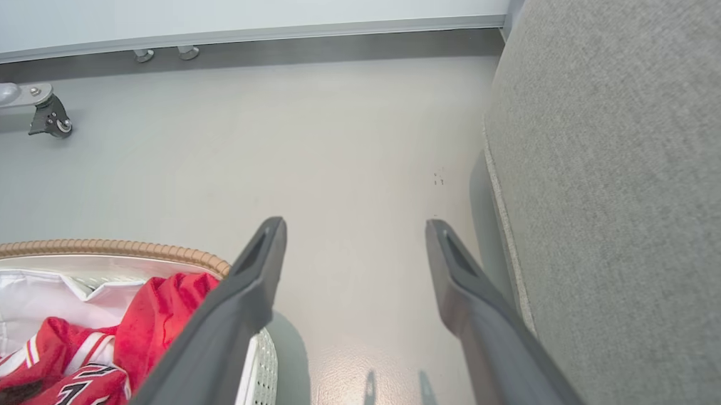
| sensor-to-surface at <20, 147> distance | 0.539 m |
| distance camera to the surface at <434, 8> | 0.512 m |
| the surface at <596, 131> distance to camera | 0.175 m |
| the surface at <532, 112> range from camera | 0.241 m |
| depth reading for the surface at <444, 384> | 0.337 m |
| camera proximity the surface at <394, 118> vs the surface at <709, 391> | the surface at <709, 391> |
